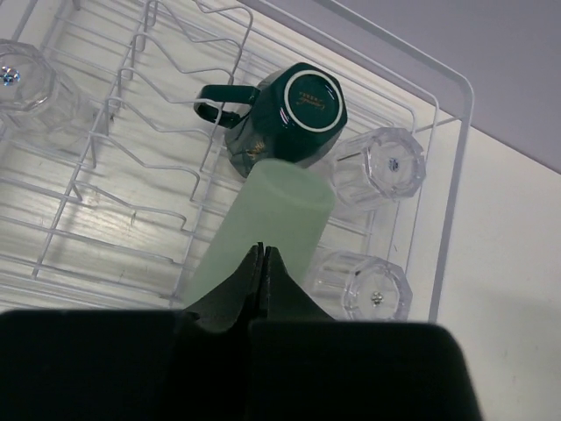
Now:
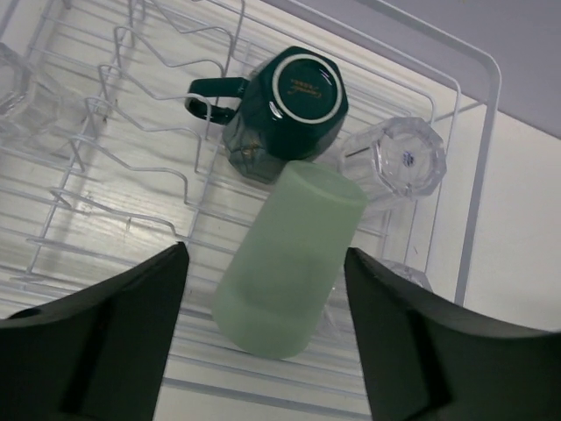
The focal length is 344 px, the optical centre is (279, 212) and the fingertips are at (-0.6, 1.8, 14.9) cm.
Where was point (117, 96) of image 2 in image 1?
[124, 96]
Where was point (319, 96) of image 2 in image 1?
[323, 108]
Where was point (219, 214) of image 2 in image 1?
[220, 211]
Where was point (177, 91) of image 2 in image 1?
[184, 95]
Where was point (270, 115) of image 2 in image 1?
[280, 122]
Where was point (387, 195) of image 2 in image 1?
[373, 196]
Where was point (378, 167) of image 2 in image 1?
[368, 171]
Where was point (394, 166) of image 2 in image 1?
[381, 170]
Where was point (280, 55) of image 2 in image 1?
[289, 70]
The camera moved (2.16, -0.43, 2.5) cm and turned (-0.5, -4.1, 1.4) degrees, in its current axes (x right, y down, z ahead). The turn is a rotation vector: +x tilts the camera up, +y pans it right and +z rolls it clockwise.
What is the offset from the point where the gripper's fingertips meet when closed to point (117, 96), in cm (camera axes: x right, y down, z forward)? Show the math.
Match in image 1: (124, 96)
Lens distortion: small
Without the rotation = (124, 96) rotated by (0.5, 4.1, -1.4) degrees = (150, 100)
Shift in x = 150 - 117 = 33 px
Pixels from centre = 150 - 279 = -129 px
Depth = (focal length · move right - pixels from centre · move ahead) / shift = (344 · 2.16 - (-129) · 2.5) / 33 = (743.04 - (-322.5)) / 33 = 1065.54 / 33 = 32.3 cm
Right of the camera ≈ -15.4 cm
Down from the camera ≈ -11.1 cm
From the fingertips = (right, down, depth) - fingertips = (-15.4, -11.1, 32.3) - (-0.6, 1.8, 14.9) = (-14.8, -12.9, 17.4) cm
Between the fingers? no
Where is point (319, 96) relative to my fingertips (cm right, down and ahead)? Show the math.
Match in image 1: (323, 108)
Lens distortion: small
Without the rotation = (323, 108) rotated by (0.5, 4.1, -1.4) degrees = (346, 102)
Shift in x = 346 - 319 = 27 px
Pixels from centre = 346 - 279 = 67 px
Depth = (focal length · move right - pixels from centre · move ahead) / shift = (344 · 2.16 - 67 · 2.5) / 27 = (743.04 - 167.5) / 27 = 575.54 / 27 = 21.3 cm
Right of the camera = (x - centre x) · depth / focal length = (319 - 279) · 21.3 / 344 = 2.5 cm
Down from the camera = (y - centre y) · depth / focal length = (96 - 212) · 21.3 / 344 = -7.2 cm
From the fingertips = (right, down, depth) - fingertips = (2.5, -7.2, 21.3) - (-0.6, 1.8, 14.9) = (3.1, -9.0, 6.4) cm
Between the fingers? no
